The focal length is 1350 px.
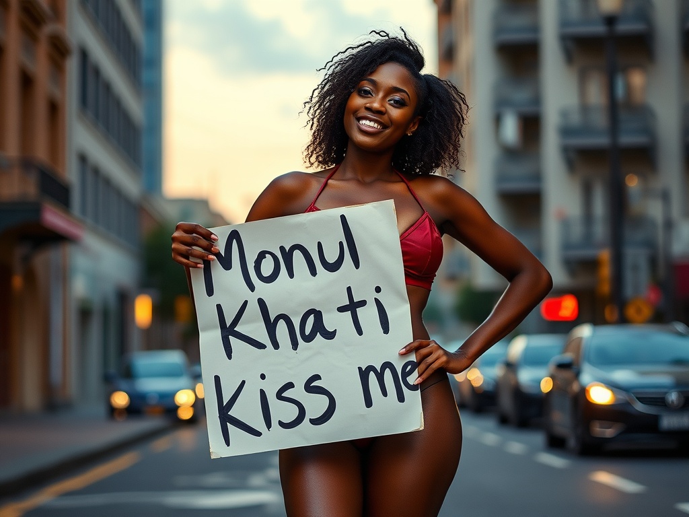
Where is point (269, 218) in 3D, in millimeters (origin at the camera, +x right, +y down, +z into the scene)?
(-228, -122, 4094)

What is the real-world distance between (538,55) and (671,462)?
3930 cm

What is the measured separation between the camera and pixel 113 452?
18.8 meters

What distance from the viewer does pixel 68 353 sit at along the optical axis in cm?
3728

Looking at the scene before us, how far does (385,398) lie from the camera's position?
3906mm

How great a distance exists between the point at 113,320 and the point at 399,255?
47071 millimetres

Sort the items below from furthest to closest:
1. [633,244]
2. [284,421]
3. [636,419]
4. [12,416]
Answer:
[633,244] > [12,416] > [636,419] > [284,421]

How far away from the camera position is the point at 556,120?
4844 cm

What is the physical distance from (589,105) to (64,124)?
19.8 m

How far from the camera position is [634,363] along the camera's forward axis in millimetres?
16109

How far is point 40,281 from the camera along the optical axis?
33.7 m

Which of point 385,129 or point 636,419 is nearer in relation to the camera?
point 385,129

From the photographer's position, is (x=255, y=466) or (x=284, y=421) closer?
(x=284, y=421)

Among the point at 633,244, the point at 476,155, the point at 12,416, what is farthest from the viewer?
the point at 476,155

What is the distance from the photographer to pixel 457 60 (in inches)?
2437

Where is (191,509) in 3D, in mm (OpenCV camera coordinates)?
(-1208, 1978, 10617)

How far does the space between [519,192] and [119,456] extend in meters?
36.2

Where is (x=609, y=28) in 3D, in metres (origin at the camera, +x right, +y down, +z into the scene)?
(4.63, -4.02, 23.53)

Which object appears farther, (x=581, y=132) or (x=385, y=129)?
(x=581, y=132)

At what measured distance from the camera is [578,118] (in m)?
47.3

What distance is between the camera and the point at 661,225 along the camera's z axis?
4609 cm

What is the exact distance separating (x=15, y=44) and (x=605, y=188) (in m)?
25.1

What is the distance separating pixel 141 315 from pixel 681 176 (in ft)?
63.3
